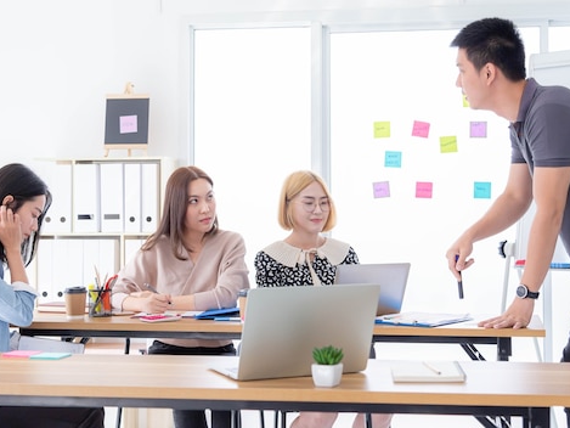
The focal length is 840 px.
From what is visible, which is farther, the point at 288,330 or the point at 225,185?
the point at 225,185

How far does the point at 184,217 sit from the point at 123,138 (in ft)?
4.31

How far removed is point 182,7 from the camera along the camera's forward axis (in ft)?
15.2

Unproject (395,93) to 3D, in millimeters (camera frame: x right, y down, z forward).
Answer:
(608, -665, 4587)

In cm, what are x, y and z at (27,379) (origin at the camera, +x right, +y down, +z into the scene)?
(-54, 35, 176)

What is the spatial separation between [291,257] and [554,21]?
2.18 metres

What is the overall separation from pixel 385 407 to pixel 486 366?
371 millimetres

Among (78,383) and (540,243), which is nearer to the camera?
(78,383)

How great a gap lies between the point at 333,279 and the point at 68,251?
1.62 metres

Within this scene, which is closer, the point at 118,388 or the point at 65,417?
the point at 118,388

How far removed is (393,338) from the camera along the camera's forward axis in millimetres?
2621

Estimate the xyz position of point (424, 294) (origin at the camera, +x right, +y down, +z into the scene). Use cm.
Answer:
(76, 44, 453)

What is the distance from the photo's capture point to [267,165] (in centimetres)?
468

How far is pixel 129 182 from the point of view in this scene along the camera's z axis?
4.32 meters

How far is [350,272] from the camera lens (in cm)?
278

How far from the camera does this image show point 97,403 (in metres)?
1.70

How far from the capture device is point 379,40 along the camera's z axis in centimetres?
462

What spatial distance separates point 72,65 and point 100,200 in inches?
34.5

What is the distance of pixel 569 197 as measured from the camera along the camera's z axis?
7.46 ft

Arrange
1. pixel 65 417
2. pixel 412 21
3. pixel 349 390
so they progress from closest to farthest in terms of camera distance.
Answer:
1. pixel 349 390
2. pixel 65 417
3. pixel 412 21

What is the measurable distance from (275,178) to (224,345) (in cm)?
168

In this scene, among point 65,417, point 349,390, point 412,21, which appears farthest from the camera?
point 412,21

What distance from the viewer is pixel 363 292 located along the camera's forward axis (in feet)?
5.84
